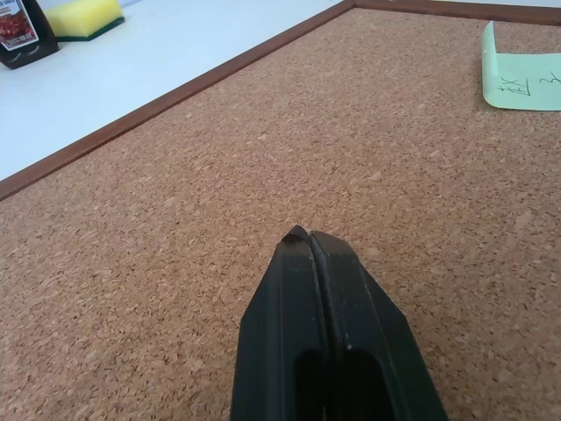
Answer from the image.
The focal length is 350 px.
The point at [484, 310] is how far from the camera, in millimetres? 89 mm
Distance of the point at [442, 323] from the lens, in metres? 0.089 m
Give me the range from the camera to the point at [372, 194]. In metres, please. 0.126 m
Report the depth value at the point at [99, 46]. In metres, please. 0.390 m
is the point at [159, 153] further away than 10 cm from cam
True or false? true
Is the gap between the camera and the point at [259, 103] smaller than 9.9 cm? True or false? false
